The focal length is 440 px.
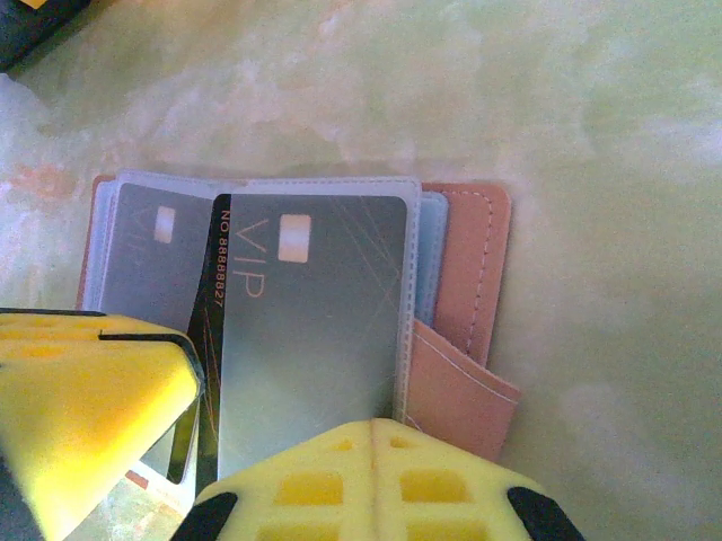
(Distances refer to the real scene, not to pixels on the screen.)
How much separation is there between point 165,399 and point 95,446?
0.65 inches

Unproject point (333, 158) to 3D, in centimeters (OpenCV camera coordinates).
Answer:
(-0.8, -3.1, 12.0)

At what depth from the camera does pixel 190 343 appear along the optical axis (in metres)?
0.115

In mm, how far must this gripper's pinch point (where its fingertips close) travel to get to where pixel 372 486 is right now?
28

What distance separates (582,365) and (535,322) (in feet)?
0.038

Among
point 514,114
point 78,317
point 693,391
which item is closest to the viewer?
point 693,391

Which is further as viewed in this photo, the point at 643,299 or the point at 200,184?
the point at 200,184

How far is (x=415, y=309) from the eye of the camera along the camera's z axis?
0.319 ft

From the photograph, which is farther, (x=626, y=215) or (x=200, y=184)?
(x=200, y=184)

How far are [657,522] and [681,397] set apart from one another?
0.022 metres

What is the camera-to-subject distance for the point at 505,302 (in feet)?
0.300

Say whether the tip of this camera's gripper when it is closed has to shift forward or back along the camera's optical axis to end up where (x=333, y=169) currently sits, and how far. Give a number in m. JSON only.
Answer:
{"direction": "forward", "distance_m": 0.026}

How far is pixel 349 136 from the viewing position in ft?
0.386

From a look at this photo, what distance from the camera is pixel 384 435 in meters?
0.082

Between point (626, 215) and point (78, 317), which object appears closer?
point (626, 215)

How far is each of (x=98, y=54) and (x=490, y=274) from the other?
0.208m

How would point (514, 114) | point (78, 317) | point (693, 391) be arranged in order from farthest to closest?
point (78, 317)
point (514, 114)
point (693, 391)

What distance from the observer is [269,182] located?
117 millimetres

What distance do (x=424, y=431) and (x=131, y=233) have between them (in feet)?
0.375

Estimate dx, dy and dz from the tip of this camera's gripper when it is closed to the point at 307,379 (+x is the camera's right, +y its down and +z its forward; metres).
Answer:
(-0.015, -0.012, 0.006)

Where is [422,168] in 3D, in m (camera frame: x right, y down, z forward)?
(0.014, -0.025, 0.105)

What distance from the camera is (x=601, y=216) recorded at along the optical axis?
83 mm

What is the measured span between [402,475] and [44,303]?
0.203 m

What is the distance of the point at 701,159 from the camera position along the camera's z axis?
3.00 inches

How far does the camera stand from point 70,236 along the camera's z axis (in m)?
0.194

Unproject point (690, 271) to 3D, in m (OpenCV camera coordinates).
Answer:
(0.057, 0.000, 0.075)

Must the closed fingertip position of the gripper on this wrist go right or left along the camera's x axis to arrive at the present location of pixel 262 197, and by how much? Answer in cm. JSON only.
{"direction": "left", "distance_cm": 2.7}
